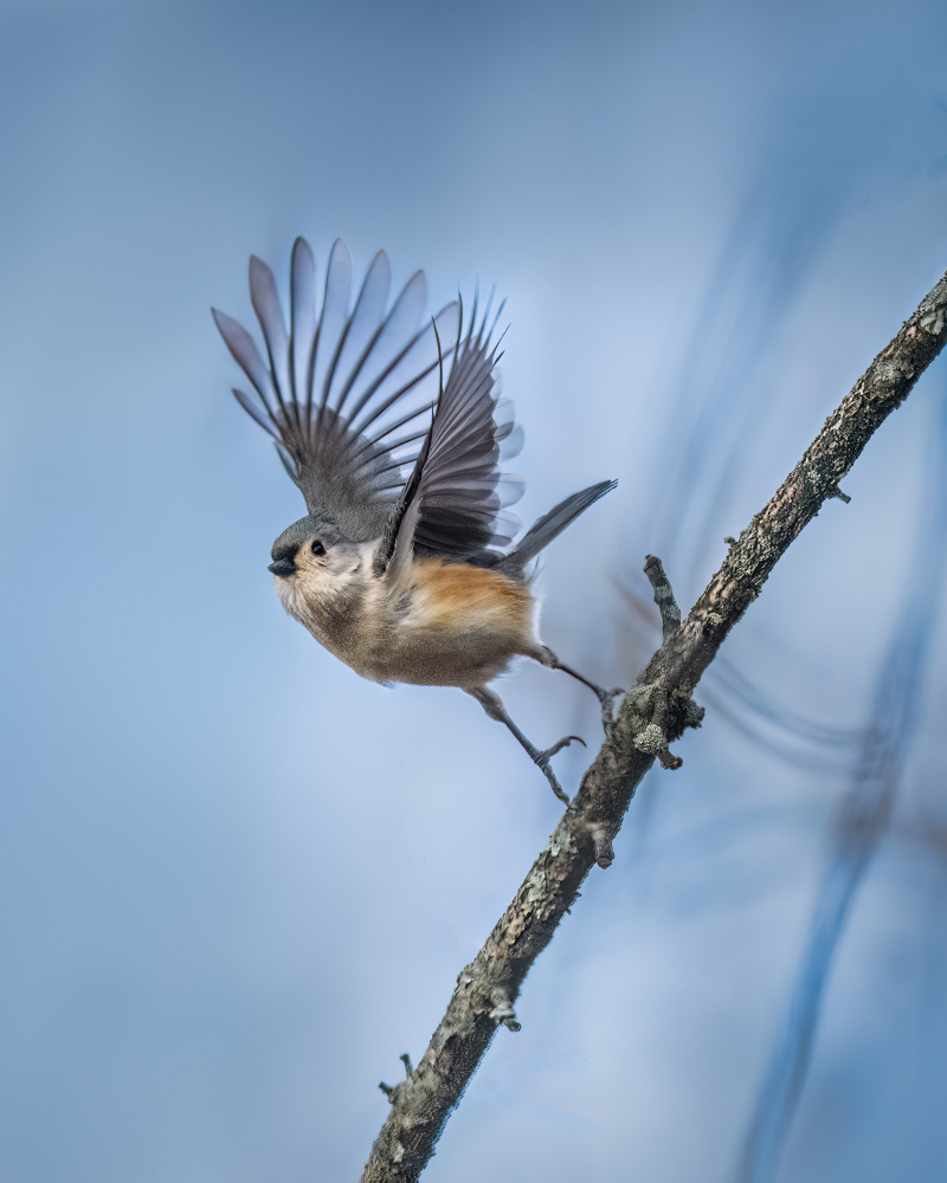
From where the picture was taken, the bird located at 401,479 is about 17.2 inches away.
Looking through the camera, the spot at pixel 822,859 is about 18.8 inches away.
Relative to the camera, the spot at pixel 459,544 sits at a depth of 16.9 inches.
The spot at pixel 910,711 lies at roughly 18.8 inches from the camera.
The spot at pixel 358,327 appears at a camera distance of 16.9 inches.
